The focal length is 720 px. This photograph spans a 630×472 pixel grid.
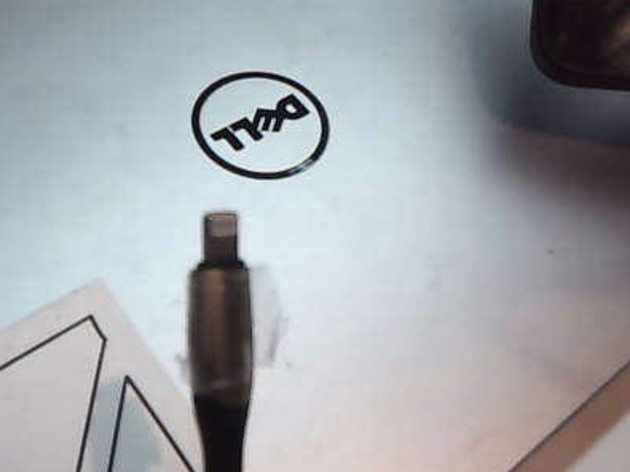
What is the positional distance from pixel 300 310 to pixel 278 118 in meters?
0.062

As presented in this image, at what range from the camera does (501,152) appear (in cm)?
22.0

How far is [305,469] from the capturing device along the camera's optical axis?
16.1 centimetres

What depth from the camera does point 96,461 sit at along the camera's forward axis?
15.5cm

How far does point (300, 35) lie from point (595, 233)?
0.108 meters

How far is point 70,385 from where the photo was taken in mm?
162

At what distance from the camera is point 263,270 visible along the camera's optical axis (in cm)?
18.6

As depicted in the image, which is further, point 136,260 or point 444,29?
point 444,29

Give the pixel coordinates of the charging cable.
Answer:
(217,377)

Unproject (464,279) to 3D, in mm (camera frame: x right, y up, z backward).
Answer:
(40, -12, -194)

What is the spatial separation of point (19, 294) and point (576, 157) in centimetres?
16.3

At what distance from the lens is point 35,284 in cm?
17.4

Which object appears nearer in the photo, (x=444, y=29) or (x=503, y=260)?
(x=503, y=260)

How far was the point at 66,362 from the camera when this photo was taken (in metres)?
0.165

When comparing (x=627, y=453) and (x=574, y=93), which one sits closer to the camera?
(x=627, y=453)

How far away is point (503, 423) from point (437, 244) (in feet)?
0.163

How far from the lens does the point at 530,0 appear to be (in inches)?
10.19

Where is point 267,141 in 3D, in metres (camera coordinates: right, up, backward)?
(-0.014, 0.027, -0.208)
